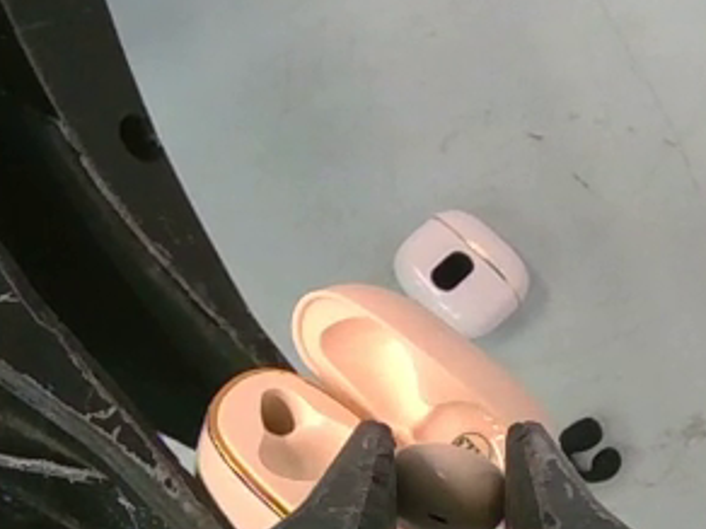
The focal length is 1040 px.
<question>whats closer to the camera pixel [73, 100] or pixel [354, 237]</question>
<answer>pixel [73, 100]</answer>
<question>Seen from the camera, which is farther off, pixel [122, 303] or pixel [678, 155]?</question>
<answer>pixel [678, 155]</answer>
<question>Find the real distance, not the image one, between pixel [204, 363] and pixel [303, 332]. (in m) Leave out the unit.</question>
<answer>0.024</answer>
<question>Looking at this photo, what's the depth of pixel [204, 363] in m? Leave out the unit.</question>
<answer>0.190</answer>
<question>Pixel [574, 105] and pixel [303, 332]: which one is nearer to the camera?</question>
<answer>pixel [303, 332]</answer>
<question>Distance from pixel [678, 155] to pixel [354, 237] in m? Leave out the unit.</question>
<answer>0.155</answer>
